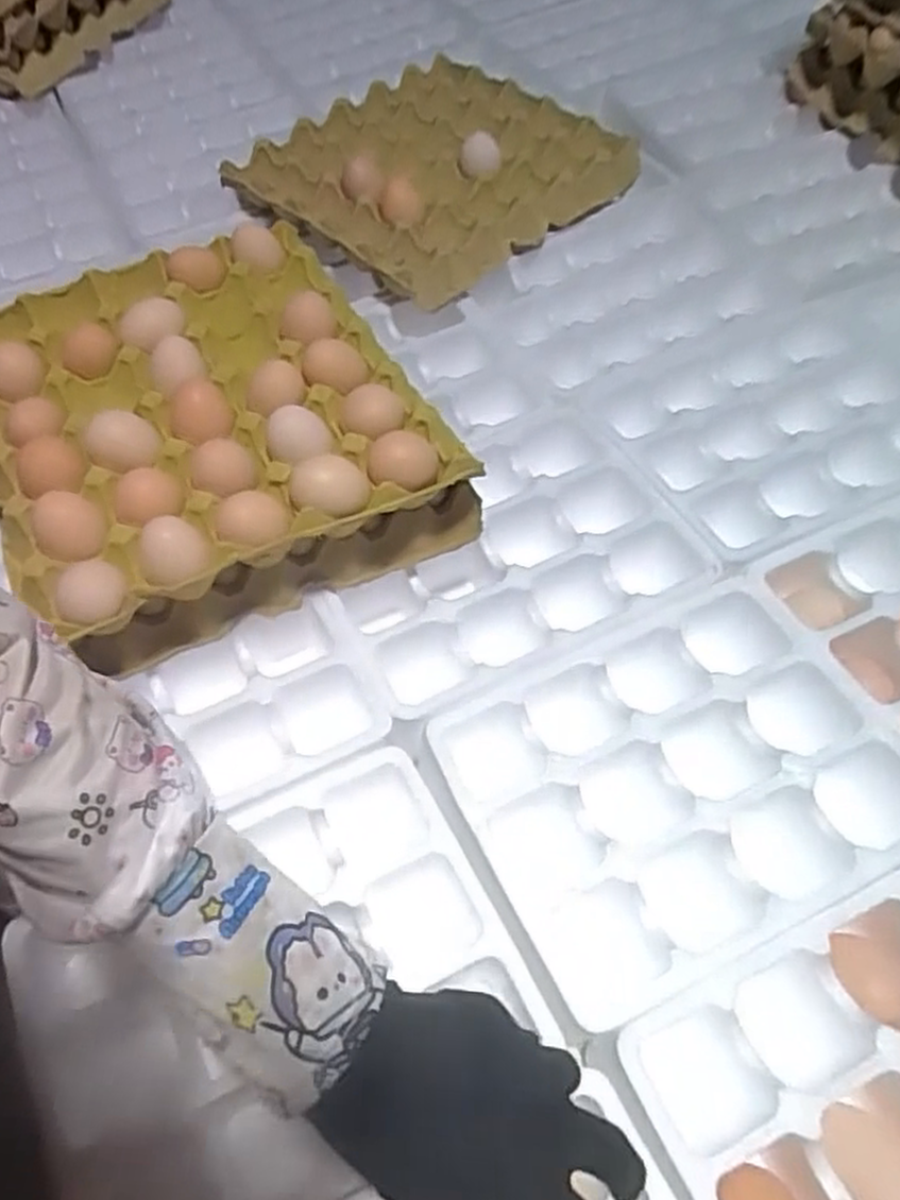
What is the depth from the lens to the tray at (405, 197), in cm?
77.3
